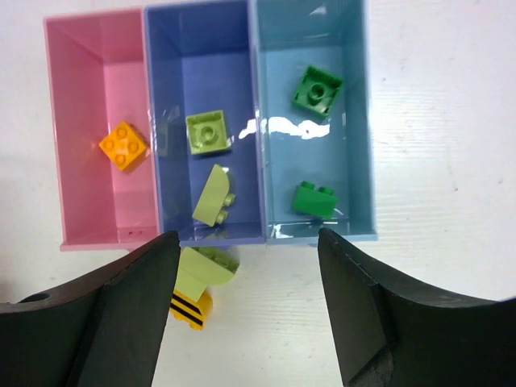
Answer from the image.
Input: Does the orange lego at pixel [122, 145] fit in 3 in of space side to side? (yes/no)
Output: yes
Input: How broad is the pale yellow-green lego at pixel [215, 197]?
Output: 1.0 in
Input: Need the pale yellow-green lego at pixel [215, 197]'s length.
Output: 1.7 in
